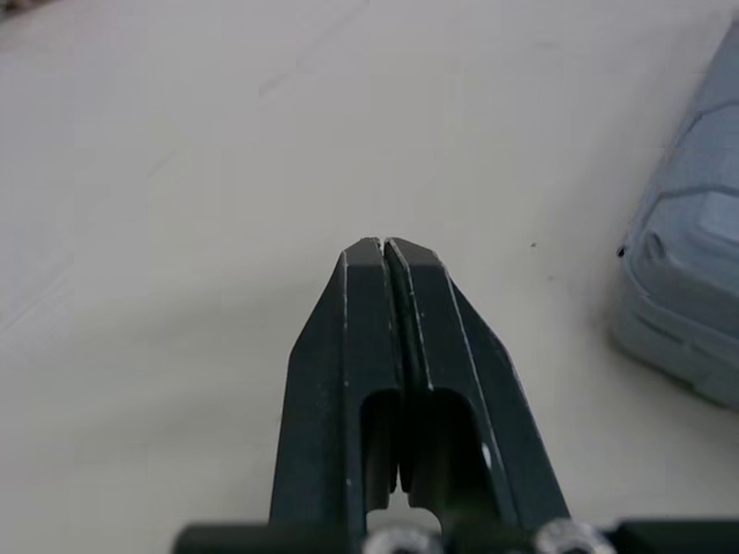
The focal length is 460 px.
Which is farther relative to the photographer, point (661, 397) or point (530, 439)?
point (661, 397)

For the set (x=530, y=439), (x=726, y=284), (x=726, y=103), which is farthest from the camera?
(x=726, y=103)

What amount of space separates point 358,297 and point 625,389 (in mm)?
90

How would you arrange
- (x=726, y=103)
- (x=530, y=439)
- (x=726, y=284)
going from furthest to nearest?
(x=726, y=103) → (x=726, y=284) → (x=530, y=439)

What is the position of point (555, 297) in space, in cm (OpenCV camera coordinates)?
(5.7, 0.6, 13.9)

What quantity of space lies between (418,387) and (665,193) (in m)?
0.097

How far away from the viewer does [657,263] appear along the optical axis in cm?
10.4

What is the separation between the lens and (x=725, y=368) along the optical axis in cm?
10.4

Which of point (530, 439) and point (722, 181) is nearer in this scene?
point (530, 439)

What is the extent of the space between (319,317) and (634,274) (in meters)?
0.086

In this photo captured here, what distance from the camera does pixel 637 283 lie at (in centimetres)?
11.1

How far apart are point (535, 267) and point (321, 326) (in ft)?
0.340

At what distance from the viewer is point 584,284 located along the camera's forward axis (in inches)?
5.43

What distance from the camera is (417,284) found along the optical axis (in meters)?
0.070

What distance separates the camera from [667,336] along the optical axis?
0.110 metres

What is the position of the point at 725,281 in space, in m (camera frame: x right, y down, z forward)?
(0.075, 0.001, 0.094)

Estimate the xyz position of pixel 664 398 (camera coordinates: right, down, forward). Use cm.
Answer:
(7.6, 3.2, 11.5)

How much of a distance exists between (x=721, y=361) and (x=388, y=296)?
0.088m

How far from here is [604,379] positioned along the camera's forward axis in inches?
4.75

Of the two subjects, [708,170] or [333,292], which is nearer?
[333,292]

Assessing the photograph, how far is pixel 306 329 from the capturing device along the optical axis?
0.217 feet

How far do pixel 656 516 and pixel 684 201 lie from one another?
0.243 ft

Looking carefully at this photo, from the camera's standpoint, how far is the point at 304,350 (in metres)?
0.063
